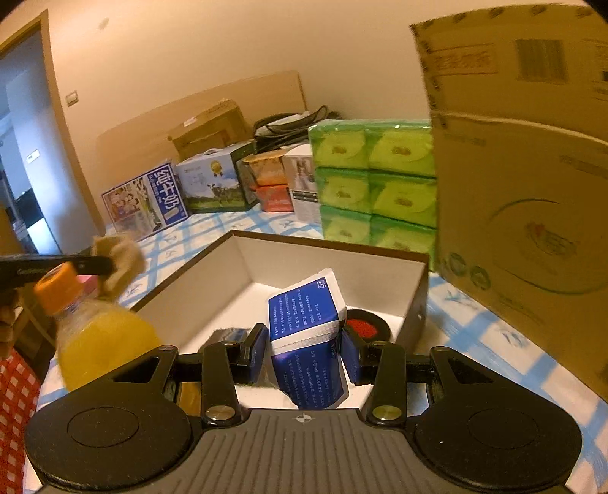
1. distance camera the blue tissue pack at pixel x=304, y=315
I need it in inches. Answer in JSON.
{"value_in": 5.1}
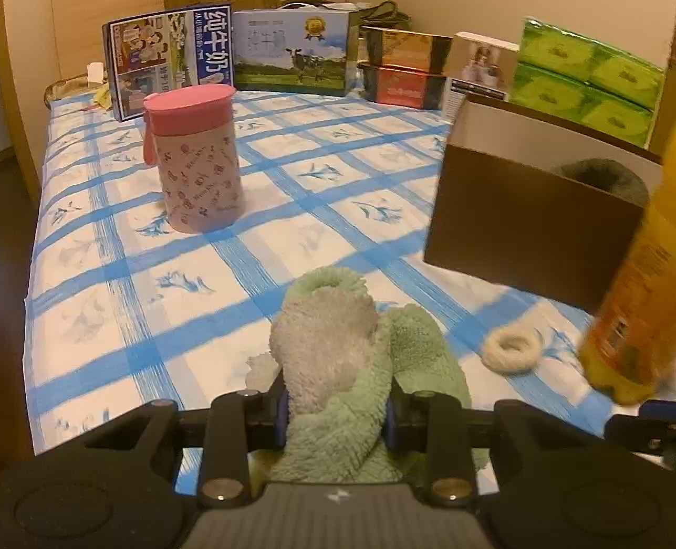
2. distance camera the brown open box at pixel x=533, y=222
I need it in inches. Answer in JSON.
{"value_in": 11.6}
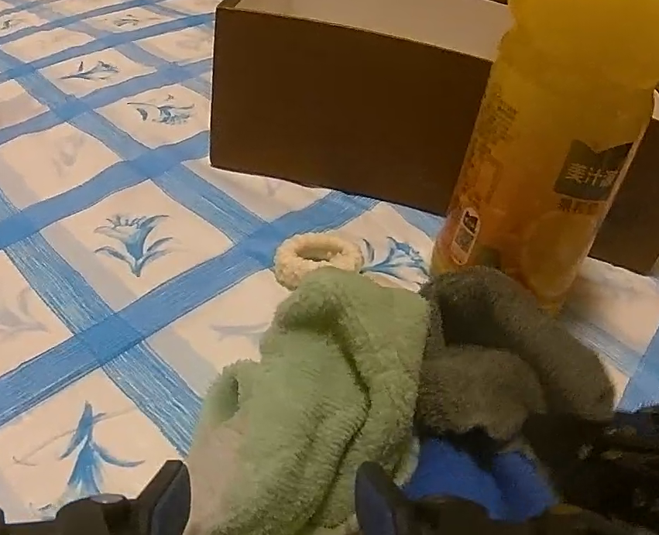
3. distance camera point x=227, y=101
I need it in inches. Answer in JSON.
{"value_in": 14.4}
